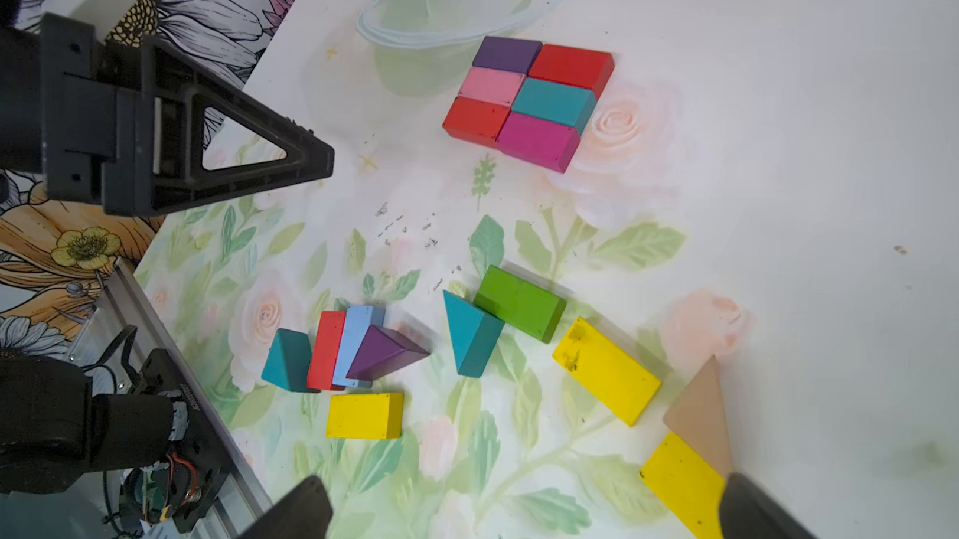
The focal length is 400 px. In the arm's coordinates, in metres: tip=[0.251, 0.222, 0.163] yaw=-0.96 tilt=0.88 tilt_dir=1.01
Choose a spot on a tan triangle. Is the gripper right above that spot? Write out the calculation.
Tan triangle: pixel (703, 423)
Spot straight below the gripper: (637, 445)
Gap right in the image ≈ 0.037 m
Gap up in the image ≈ 0.012 m
Image right, in the arm's axes = (cos(yaw), sin(yaw)) = (cos(-0.96), sin(-0.96)) = (0.574, -0.819)
Image up, in the arm's axes = (-sin(yaw), cos(yaw)) = (0.819, 0.574)
Move = gap right × image right + gap up × image up = 0.037 × (0.574, -0.819) + 0.012 × (0.819, 0.574) = (0.031, -0.023) m
Target = tip + move = (0.251, 0.222) + (0.031, -0.023) = (0.282, 0.199) m
Length of the move = √(0.031² + (-0.023)²) = 0.039 m
Lined up (within 0.02 m)? 0.039 ≥ 0.02, so no
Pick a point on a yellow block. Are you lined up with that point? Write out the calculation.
Yellow block: pixel (681, 487)
Spot straight below the gripper: (637, 445)
Gap right in the image ≈ 0.023 m
Gap up in the image ≈ -0.016 m
Image right, in the arm's axes = (cos(yaw), sin(yaw)) = (cos(-0.96), sin(-0.96)) = (0.574, -0.819)
Image up, in the arm's axes = (-sin(yaw), cos(yaw)) = (0.819, 0.574)
Move = gap right × image right + gap up × image up = 0.023 × (0.574, -0.819) + (-0.016) × (0.819, 0.574) = (0.000, -0.028) m
Target = tip + move = (0.251, 0.222) + (0.000, -0.028) = (0.251, 0.194) m
Length of the move = √(0.000² + (-0.028)²) = 0.028 m
Lined up (within 0.02 m)? 0.028 ≥ 0.02, so no
